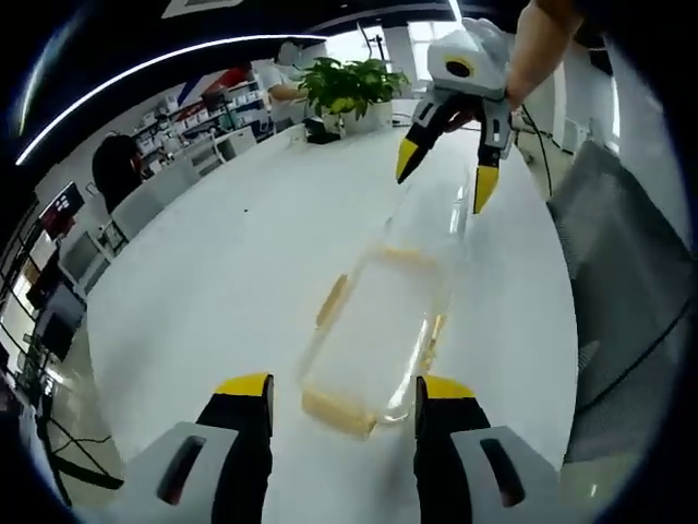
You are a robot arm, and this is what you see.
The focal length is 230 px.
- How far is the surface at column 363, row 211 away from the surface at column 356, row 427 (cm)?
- 30 centimeters
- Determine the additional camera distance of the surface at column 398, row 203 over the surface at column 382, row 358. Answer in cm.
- 16 centimeters
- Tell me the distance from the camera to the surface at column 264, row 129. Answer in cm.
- 433 centimeters
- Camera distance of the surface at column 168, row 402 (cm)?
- 18 centimeters
